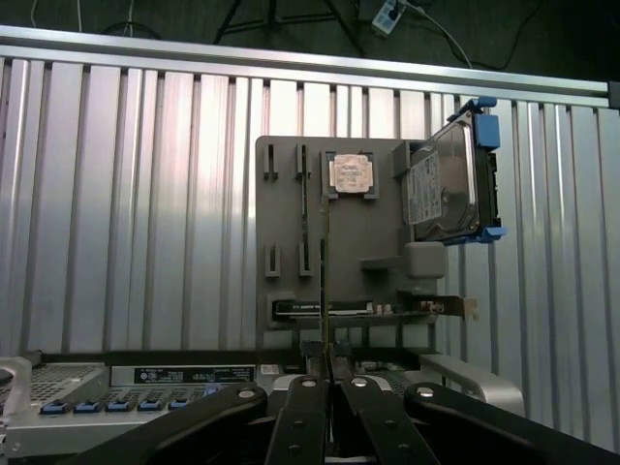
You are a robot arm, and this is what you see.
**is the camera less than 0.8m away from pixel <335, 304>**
Yep.

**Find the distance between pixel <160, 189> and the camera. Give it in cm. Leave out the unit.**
41.9

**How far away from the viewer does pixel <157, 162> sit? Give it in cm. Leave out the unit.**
42.2

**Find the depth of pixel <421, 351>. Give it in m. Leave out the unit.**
0.410

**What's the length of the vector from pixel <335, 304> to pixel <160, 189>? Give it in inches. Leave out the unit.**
9.1

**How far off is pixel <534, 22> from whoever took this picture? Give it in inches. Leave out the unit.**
59.8

